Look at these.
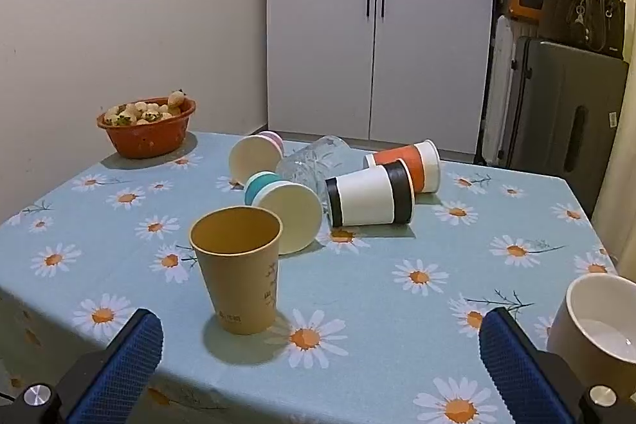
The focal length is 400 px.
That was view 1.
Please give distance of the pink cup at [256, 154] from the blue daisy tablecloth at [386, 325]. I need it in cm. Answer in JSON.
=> {"answer_cm": 29.7}
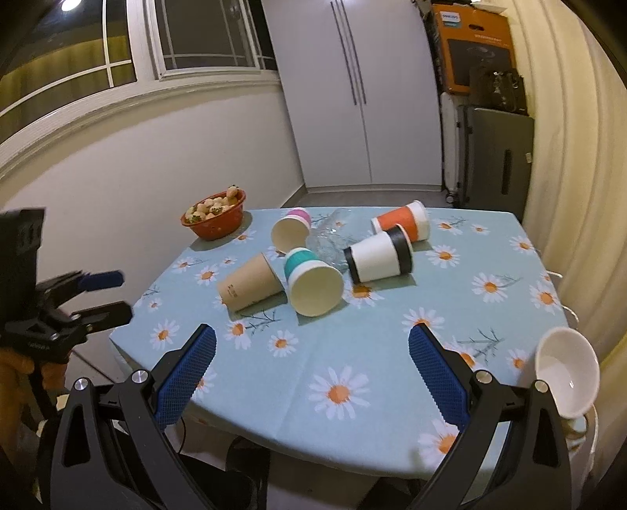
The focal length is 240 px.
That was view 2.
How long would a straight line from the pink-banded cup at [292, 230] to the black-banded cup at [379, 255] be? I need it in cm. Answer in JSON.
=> {"answer_cm": 17.2}
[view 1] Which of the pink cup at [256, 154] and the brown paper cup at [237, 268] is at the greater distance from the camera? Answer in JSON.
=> {"answer": "pink cup"}
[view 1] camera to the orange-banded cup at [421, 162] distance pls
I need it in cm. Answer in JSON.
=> {"answer_cm": 49.1}
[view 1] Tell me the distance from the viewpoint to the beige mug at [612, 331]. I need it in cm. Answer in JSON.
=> {"answer_cm": 25.7}
